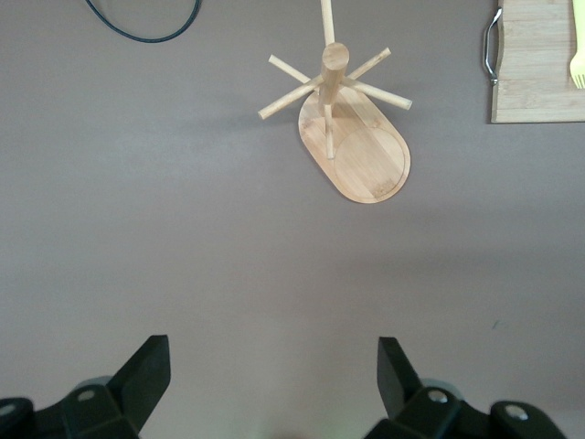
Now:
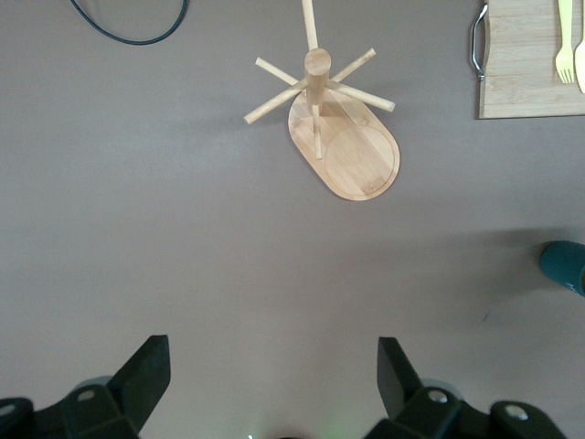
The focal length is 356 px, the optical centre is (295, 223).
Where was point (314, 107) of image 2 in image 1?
[327, 106]
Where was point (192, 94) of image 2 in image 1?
[202, 93]
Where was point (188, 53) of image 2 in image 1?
[199, 52]
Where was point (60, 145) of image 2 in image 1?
[68, 142]
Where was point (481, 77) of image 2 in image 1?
[494, 81]
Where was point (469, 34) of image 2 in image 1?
[482, 38]
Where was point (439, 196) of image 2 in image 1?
[449, 200]
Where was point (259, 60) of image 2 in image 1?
[272, 58]
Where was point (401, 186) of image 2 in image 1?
[411, 189]
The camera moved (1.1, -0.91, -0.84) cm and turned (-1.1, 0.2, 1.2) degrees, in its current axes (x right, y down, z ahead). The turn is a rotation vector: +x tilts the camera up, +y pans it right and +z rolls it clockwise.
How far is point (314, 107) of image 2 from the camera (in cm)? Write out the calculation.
In image 1: (327, 106)
Lens distortion: small
With the camera's turn undone = (327, 106) rotated by (1.1, -0.2, -1.2) degrees = (323, 98)
Shift in x = 323 - 314 = 9 px, too small to triangulate
Depth by eye ≈ 48.4 cm
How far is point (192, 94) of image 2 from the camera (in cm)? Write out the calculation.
In image 1: (202, 93)
Lens distortion: small
With the camera's turn undone = (202, 93) rotated by (1.1, -0.2, -1.2) degrees = (197, 87)
Shift in y = 87 - 94 = -7 px, too small to triangulate
Depth by eye ≈ 60.8 cm
